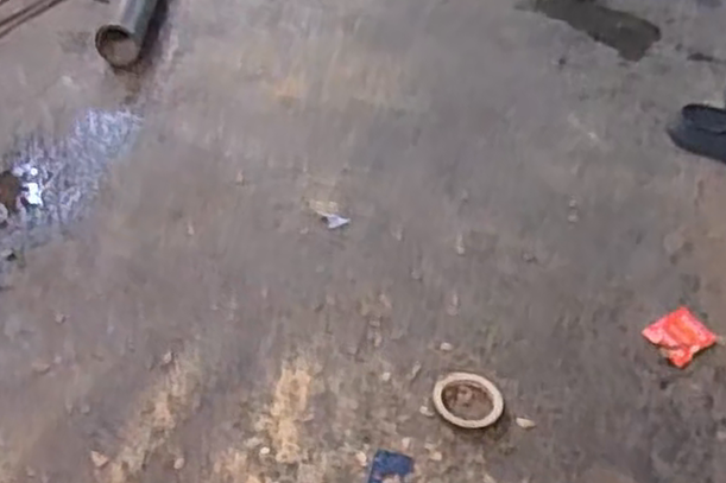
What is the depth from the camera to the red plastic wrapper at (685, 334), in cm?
93.6
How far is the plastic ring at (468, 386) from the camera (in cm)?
87.6
